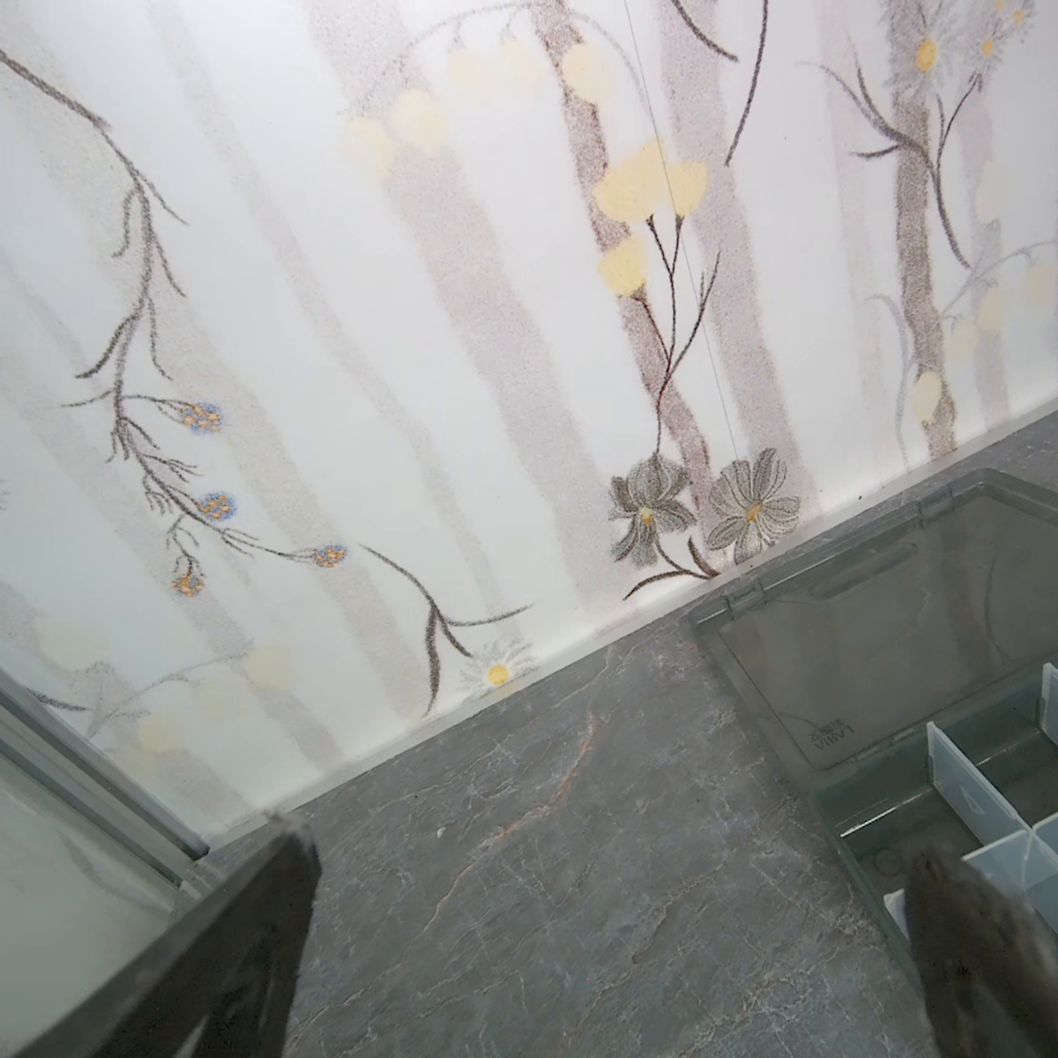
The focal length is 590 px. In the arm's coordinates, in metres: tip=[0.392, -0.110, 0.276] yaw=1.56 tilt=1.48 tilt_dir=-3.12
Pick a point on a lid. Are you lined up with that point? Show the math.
Lid: at (874, 629)
Where the gripper would land, going straight down: below the picture
Offset right in the picture ≈ 0.128 m
Offset up in the picture ≈ 0.285 m
Picture right, in the arm's axes = (cos(yaw), sin(yaw)) = (cos(1.56), sin(1.56)) = (0.011, 1.000)
Picture up, in the arm's axes = (-sin(yaw), cos(yaw)) = (-1.000, 0.011)
Move = offset right · picture right + offset up · picture up = 0.128 · (0.011, 1.000) + 0.285 · (-1.000, 0.011) = (-0.284, 0.131) m
Target = tip + move = (0.392, -0.110) + (-0.284, 0.131) = (0.108, 0.021) m
Distance to move = √((-0.284)² + 0.131²) = 0.313 m
Lined up (within 0.02 m)? 0.313 ≥ 0.02, so no
